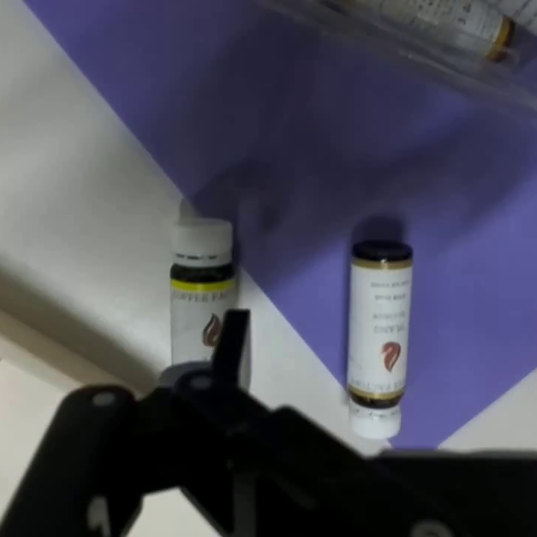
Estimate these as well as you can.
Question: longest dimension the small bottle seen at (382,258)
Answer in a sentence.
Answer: Physically, the small bottle seen at (382,258) is about 0.082 meters in length.

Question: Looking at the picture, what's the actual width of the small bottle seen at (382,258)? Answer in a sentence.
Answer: The small bottle seen at (382,258) has a width of 0.023 meters.

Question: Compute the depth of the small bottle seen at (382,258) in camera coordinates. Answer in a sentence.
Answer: The camera is separated from the small bottle seen at (382,258) by 0.211 meters.

